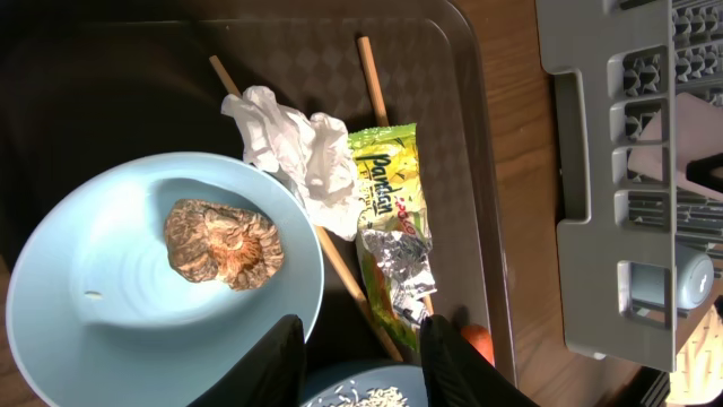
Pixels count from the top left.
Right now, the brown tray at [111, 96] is 7 inches from the gripper tips.
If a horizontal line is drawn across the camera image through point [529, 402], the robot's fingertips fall above it.
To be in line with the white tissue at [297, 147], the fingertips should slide 1 inch to the left.
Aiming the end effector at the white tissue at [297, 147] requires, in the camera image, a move up.
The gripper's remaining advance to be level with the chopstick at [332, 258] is 5 inches.
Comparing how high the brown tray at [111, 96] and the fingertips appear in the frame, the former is higher.
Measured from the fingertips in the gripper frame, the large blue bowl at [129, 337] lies 5 inches to the left, 3 inches down and 2 inches forward.
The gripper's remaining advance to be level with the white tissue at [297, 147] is 4 inches.
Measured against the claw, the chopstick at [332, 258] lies left.
